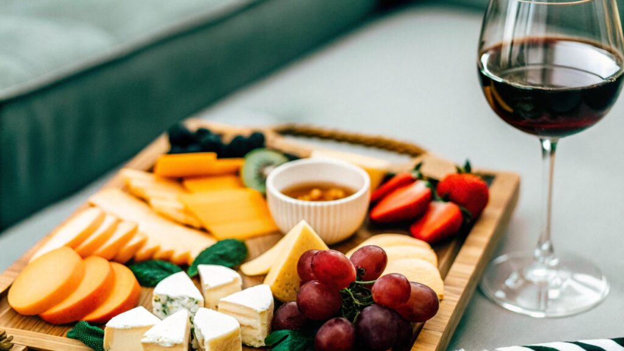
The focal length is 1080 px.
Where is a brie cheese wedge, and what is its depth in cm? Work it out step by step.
Position in the image: (251, 312)
Opposite edges: (244, 289), (261, 346)
Span in pixels = √((261 - 244)² + (346 - 289)²) = 59 px
Physical span ≈ 3.8 cm
Distance from the camera = focal length × physical span / span in pixels = 1080 × 3.8 / 59 = 69.6 cm
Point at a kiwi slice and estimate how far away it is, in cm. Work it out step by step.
Position in the image: (260, 167)
Opposite edges: (245, 185), (275, 151)
Span in pixels = √((275 - 245)² + (185 - 151)²) = 45 px
Physical span ≈ 3.7 cm
Distance from the camera = focal length × physical span / span in pixels = 1080 × 3.7 / 45 = 88.8 cm
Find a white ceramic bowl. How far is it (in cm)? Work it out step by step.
Position in the image: (320, 211)
Opposite edges: (266, 189), (367, 205)
Span in pixels = √((367 - 266)² + (205 - 189)²) = 102 px
Physical span ≈ 7.6 cm
Distance from the camera = focal length × physical span / span in pixels = 1080 × 7.6 / 102 = 80.5 cm
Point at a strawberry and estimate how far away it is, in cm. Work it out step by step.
Position in the image: (403, 203)
Opposite edges: (370, 219), (431, 190)
Span in pixels = √((431 - 370)² + (219 - 190)²) = 68 px
Physical span ≈ 5.0 cm
Distance from the camera = focal length × physical span / span in pixels = 1080 × 5.0 / 68 = 79.4 cm
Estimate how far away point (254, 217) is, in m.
0.83
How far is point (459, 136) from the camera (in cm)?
102.8
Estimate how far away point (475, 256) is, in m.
0.77
